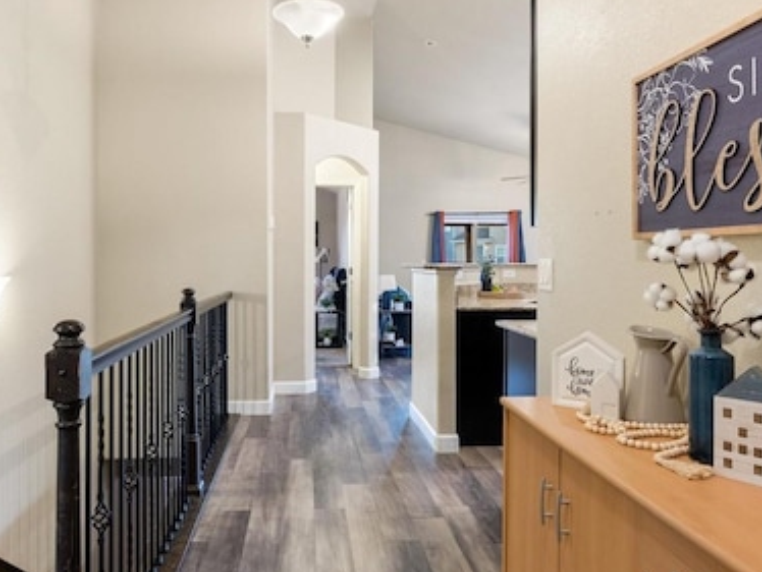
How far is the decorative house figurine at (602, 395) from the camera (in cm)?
153.4
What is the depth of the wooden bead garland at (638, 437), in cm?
136.4
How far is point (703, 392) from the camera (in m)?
1.229
